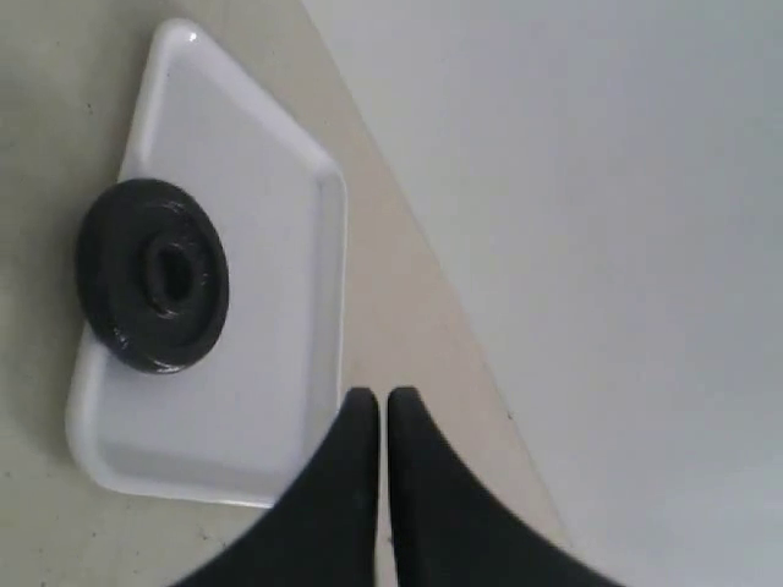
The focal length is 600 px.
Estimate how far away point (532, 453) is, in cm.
86.0
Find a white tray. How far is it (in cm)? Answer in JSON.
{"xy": [268, 245], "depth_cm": 40.1}
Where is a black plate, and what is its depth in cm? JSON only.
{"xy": [153, 276], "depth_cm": 27.4}
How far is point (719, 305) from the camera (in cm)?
60.9
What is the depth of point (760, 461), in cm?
73.8
